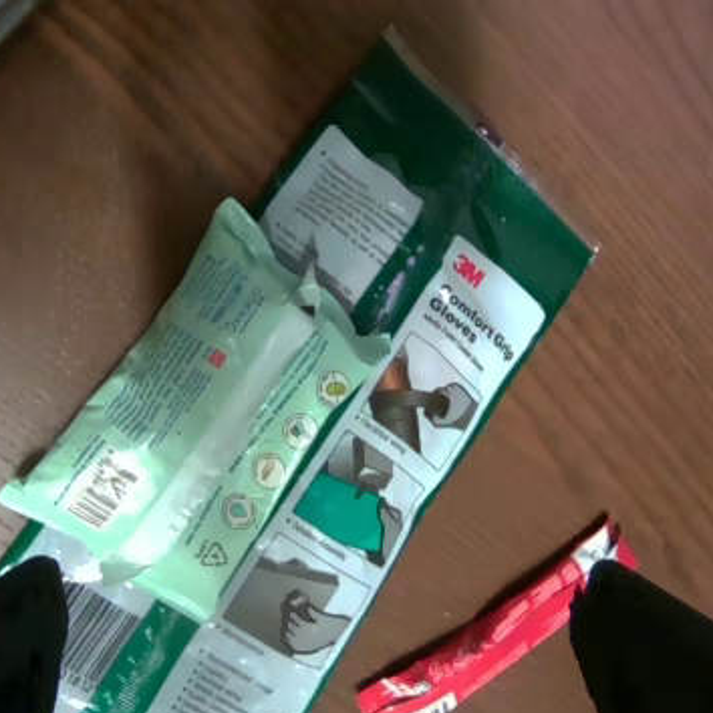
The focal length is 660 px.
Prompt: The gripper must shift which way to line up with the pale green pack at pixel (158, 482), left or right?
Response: left

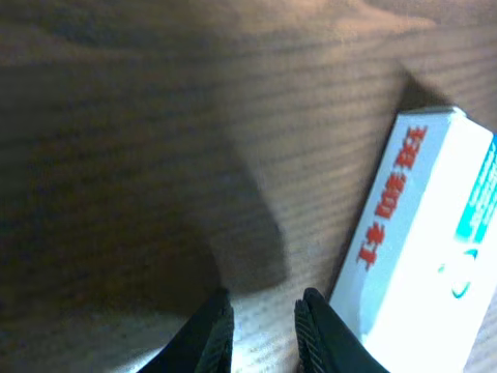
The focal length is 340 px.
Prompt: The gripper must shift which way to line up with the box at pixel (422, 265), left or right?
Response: right

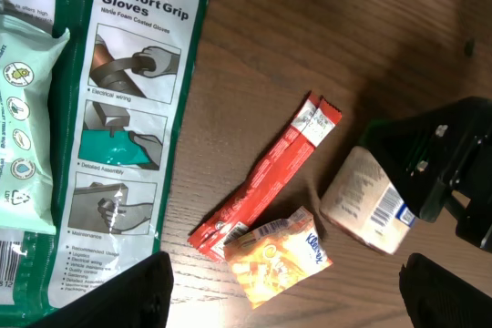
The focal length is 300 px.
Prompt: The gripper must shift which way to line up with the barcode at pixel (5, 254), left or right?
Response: left

